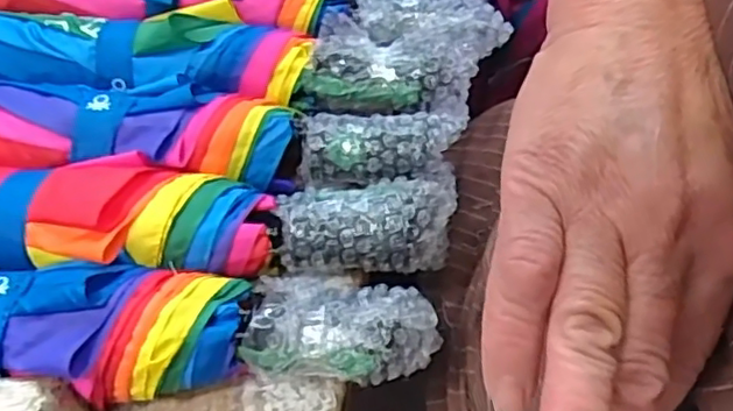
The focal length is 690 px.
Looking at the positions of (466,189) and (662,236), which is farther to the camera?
(466,189)

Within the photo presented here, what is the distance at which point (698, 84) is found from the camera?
185 mm

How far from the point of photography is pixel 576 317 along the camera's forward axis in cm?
16.7

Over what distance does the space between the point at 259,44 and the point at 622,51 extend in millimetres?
251

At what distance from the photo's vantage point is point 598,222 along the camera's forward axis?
0.173 metres

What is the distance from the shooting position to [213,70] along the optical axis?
390mm

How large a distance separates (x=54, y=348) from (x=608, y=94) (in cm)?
25.0

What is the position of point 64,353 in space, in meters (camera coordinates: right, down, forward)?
(-0.121, 0.059, 0.309)

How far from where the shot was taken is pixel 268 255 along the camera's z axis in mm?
347

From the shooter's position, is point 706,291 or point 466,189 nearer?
point 706,291

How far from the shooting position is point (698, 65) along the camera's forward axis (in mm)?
187

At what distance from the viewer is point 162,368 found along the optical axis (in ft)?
1.035

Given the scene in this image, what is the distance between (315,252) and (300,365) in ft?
0.185

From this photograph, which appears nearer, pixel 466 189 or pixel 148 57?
pixel 148 57

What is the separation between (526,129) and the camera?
7.63 inches

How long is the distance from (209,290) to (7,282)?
8.8 centimetres

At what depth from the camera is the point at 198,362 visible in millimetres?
322

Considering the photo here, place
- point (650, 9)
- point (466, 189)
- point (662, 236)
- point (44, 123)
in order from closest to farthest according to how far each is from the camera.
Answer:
point (662, 236) < point (650, 9) < point (44, 123) < point (466, 189)

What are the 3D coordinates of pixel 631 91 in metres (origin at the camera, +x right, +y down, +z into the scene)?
(0.075, -0.032, 0.183)

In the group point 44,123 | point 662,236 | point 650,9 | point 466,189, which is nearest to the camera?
point 662,236

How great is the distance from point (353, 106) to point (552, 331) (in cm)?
25.5

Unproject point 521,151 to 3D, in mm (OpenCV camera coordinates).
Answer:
(45, -15, 191)

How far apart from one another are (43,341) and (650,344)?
253mm
